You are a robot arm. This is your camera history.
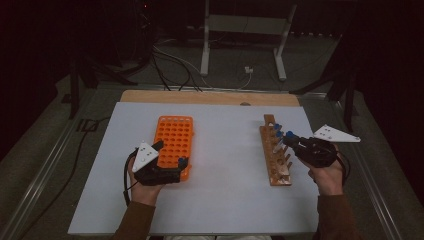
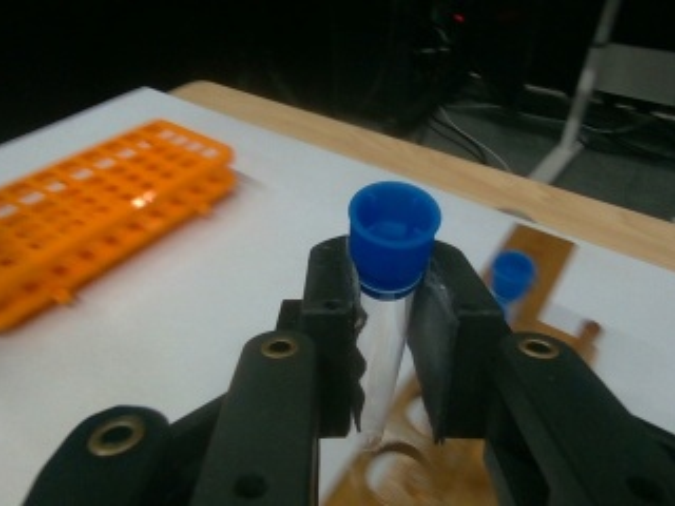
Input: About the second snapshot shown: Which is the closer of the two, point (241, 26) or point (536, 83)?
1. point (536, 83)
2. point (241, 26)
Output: 2
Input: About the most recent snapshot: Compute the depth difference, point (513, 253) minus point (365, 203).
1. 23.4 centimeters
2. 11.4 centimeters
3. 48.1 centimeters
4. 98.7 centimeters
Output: 2
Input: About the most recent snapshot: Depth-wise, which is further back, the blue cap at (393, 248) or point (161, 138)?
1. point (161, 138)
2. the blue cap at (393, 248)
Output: 1
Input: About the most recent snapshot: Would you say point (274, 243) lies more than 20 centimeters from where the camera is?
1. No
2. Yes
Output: 2
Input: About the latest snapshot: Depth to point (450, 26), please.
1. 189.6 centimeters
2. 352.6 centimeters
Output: 1
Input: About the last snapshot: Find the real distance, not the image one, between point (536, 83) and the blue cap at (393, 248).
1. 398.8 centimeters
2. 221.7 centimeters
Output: 2
